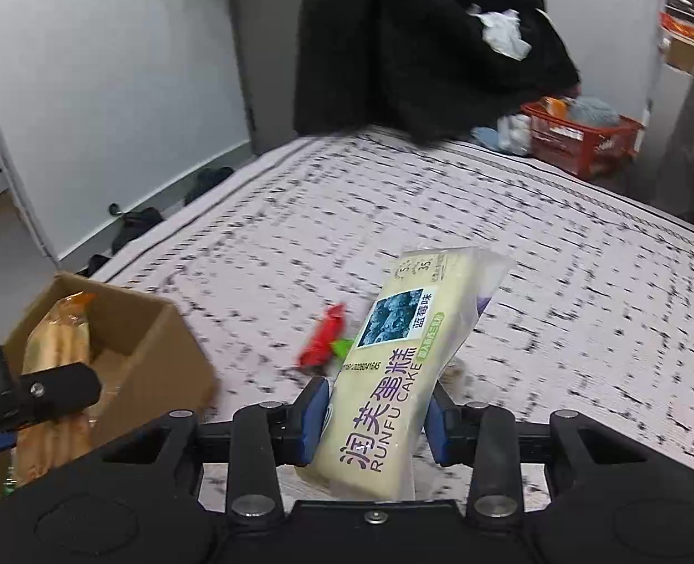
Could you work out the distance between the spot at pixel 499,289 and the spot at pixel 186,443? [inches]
12.1
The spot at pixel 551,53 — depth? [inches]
21.5
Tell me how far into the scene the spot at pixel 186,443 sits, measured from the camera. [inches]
3.0
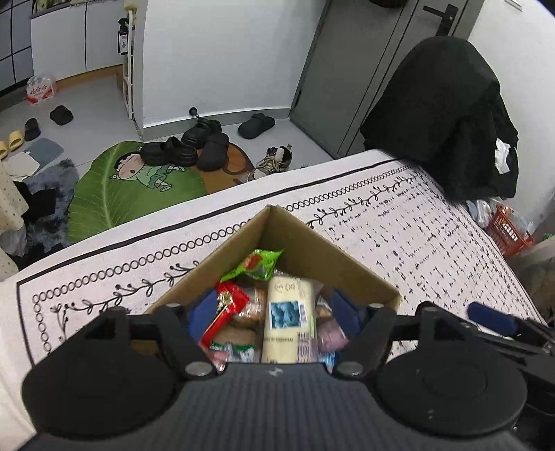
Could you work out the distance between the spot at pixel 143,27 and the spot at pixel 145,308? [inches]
40.2
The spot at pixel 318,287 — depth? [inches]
9.6
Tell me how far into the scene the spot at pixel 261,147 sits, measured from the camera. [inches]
47.9
